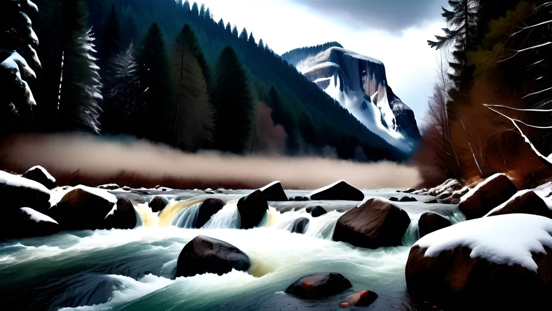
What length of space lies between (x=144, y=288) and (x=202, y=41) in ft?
187

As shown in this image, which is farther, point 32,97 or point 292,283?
point 32,97

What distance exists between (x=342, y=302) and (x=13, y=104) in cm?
1642

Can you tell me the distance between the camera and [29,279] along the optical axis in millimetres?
5246

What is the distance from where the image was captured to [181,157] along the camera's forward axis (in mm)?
23453

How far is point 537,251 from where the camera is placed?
3352mm

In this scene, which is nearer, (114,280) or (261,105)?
(114,280)

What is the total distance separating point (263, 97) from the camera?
42344 millimetres

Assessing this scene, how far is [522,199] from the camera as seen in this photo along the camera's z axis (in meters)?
6.63

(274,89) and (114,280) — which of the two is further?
(274,89)

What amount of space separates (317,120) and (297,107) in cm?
1089

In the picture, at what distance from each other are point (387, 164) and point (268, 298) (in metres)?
65.6

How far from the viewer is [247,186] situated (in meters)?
27.8

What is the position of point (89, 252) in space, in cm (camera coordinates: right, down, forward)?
(-471, 246, 713)

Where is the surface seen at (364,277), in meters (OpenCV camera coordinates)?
(1.65, 2.27, 5.23)

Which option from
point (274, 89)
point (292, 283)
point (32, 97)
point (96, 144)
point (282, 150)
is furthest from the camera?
point (274, 89)

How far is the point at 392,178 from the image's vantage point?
1973 inches

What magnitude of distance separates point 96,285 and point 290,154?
3452cm

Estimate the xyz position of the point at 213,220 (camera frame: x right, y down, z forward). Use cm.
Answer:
(-244, 252, 1093)

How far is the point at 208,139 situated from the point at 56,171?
38.5 feet

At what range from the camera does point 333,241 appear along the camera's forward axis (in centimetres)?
793

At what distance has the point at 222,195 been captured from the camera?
1730 centimetres

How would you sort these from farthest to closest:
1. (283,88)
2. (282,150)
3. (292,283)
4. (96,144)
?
(283,88)
(282,150)
(96,144)
(292,283)
